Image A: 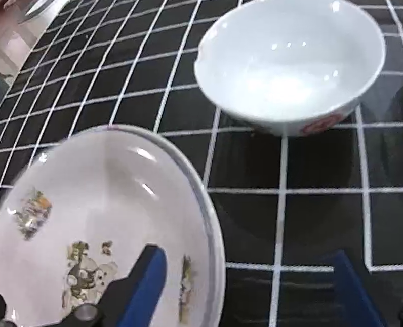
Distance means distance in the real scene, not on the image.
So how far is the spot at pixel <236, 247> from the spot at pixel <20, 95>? 37.1 cm.
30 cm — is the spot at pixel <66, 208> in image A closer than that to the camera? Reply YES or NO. YES.
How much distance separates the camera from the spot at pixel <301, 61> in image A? 19.9 cm.
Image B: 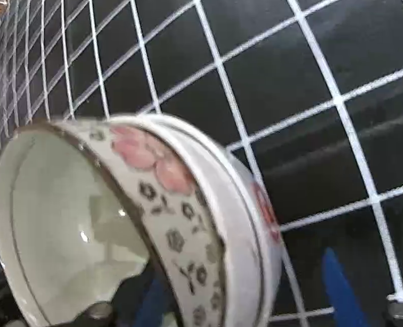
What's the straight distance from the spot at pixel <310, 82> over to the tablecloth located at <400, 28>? 4.5 cm.
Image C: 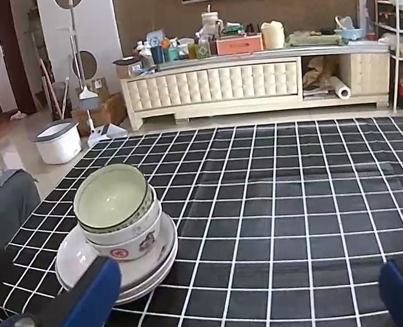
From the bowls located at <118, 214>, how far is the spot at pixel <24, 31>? 376.8 cm.
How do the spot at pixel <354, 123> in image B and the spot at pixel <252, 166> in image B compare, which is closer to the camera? The spot at pixel <354, 123> in image B.
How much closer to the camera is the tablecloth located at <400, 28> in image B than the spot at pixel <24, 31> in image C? 294.5 cm.
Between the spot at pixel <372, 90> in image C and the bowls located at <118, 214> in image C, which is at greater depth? The spot at pixel <372, 90> in image C.
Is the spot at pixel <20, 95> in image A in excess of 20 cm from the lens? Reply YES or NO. YES.
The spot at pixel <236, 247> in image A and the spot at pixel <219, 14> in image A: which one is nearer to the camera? The spot at pixel <236, 247> in image A.
